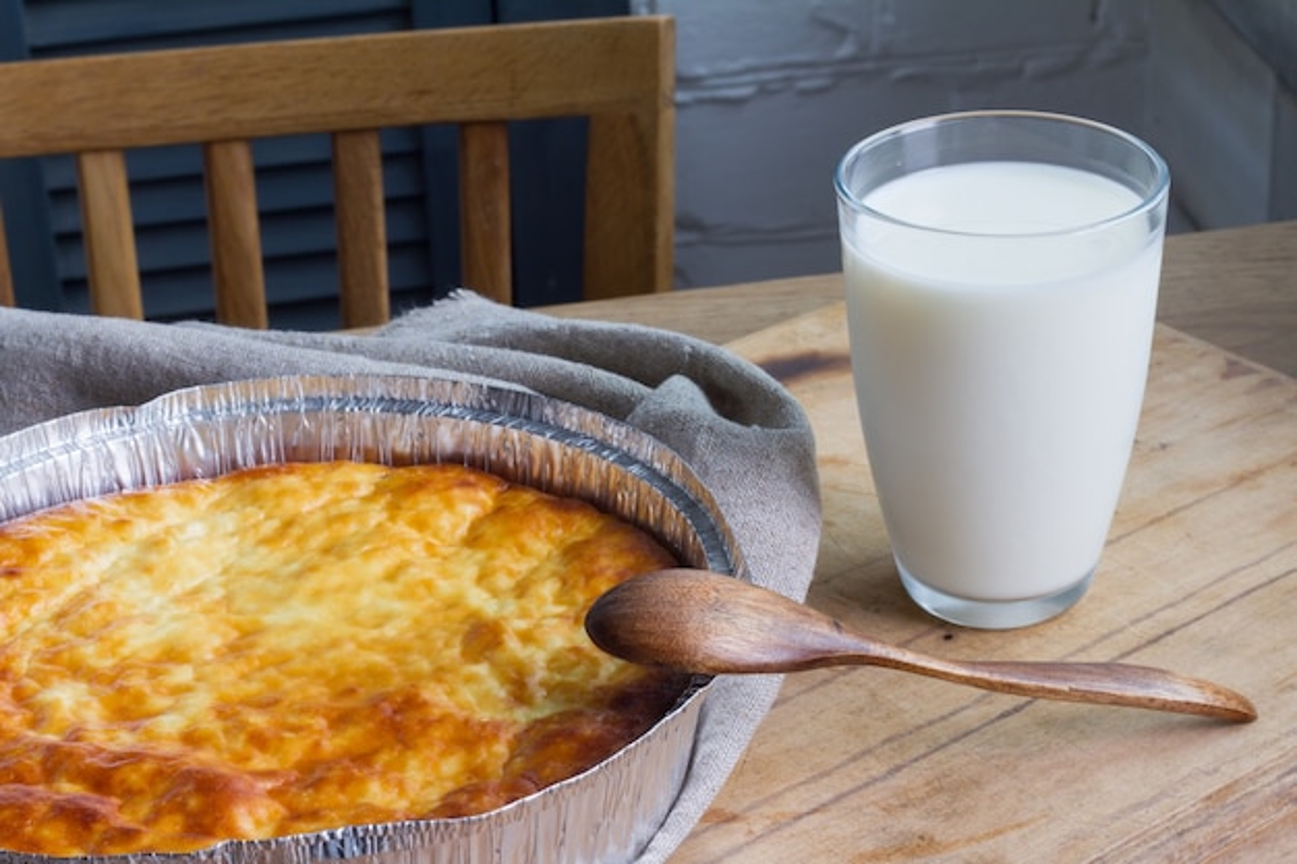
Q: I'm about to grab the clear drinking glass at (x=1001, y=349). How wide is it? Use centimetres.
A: approximately 7.7 cm
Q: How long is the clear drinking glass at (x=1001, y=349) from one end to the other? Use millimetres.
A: approximately 134 mm
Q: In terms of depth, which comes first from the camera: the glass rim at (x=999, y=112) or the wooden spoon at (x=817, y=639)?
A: the wooden spoon
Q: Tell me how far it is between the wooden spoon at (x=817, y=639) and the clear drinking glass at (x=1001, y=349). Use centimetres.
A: approximately 9.6 cm
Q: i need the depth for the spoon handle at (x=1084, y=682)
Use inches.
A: approximately 26.4 in
